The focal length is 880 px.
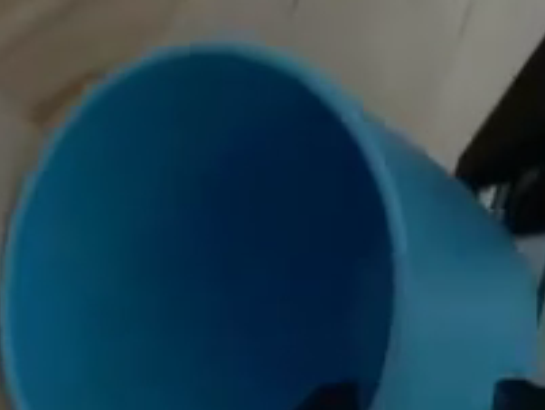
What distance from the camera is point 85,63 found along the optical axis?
17.2cm

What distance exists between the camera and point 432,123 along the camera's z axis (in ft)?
0.901

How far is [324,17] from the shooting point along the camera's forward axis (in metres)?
0.229

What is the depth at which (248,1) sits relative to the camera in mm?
207

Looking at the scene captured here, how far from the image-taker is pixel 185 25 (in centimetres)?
19.1

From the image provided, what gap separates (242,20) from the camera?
205 millimetres

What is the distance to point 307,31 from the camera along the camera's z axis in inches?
8.82
